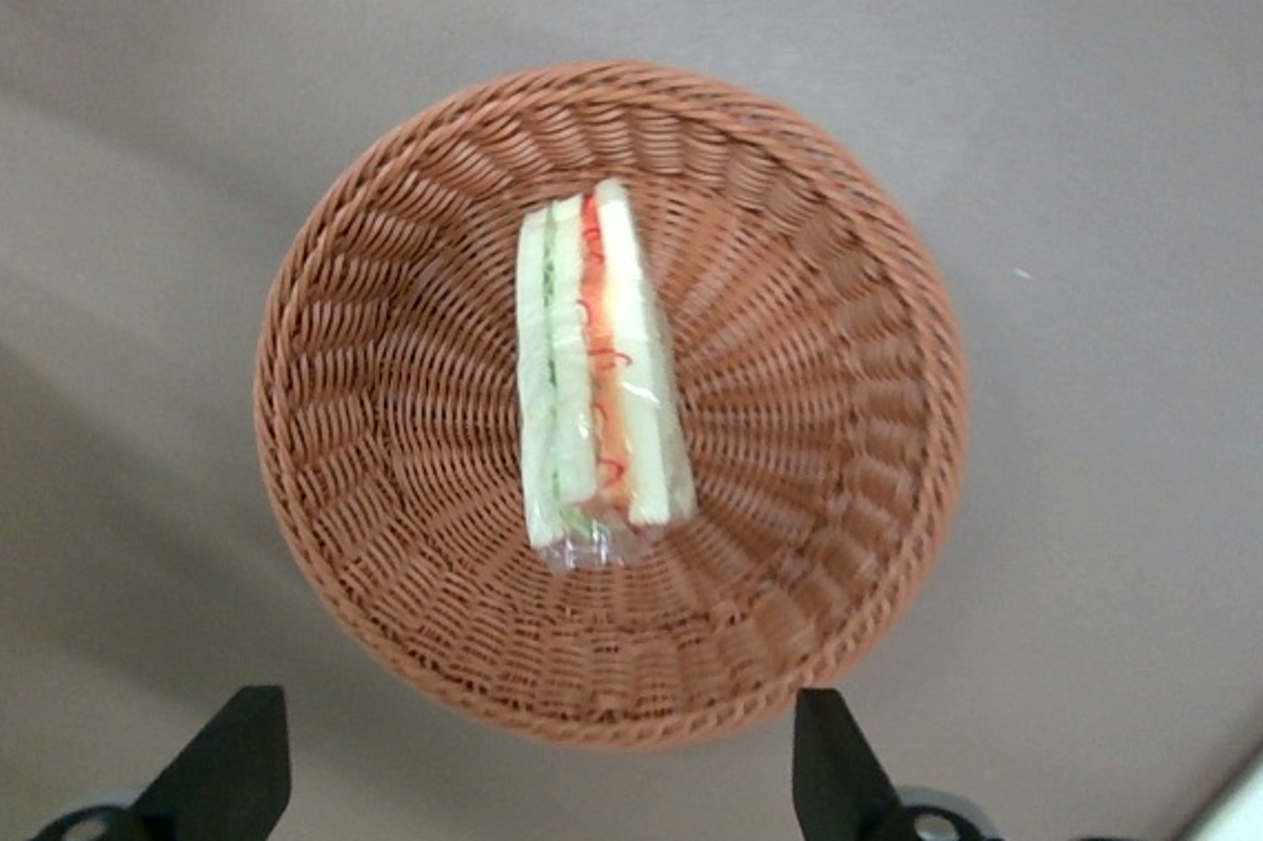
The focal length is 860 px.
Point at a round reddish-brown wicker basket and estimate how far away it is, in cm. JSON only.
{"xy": [342, 458], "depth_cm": 39.3}
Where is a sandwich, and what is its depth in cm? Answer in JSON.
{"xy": [602, 380], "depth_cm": 30.3}
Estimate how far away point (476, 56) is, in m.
0.366
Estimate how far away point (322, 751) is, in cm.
47.1
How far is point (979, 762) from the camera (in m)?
0.447
